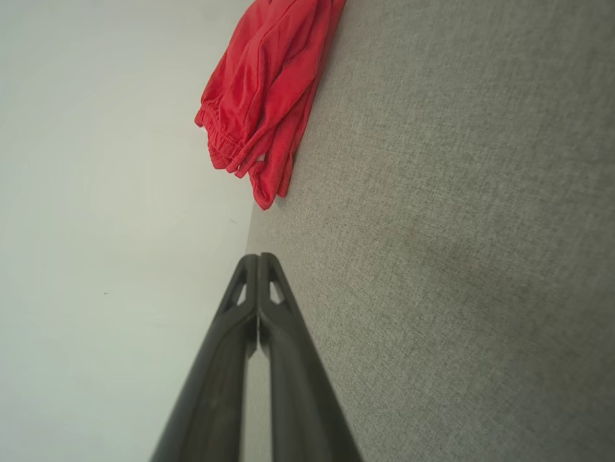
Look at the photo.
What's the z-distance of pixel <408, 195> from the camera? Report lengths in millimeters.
Looks like 169 mm.
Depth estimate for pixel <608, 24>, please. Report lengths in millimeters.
Approximately 105 mm.
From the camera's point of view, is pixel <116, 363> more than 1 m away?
No.
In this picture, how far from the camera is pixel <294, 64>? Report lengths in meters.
Close to 0.258 m.
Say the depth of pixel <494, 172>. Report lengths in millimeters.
Approximately 131 mm.
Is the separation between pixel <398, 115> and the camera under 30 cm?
Yes.
